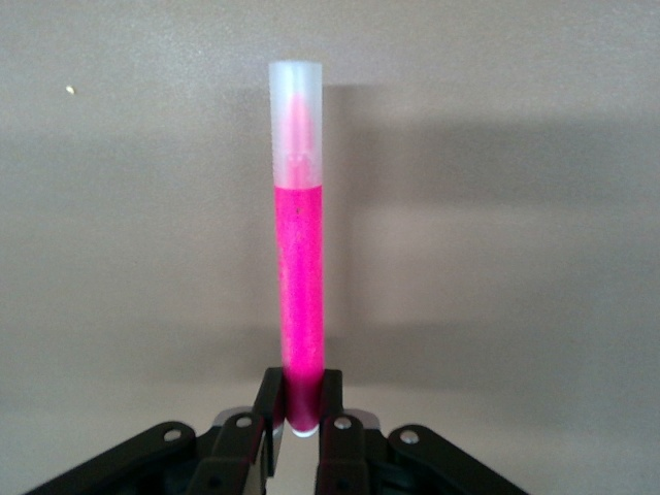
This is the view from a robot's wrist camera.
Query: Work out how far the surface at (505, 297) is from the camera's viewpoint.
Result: 17.0 cm
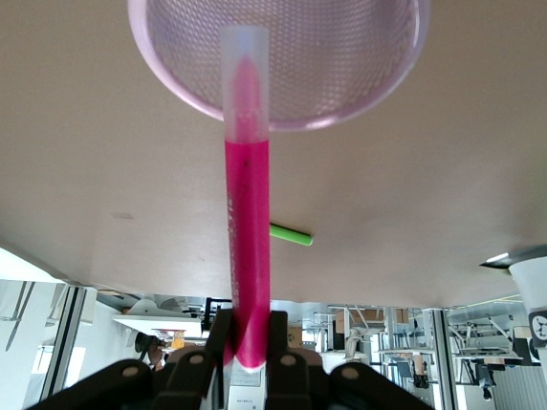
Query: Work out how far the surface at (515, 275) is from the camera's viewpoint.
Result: 65.2 cm
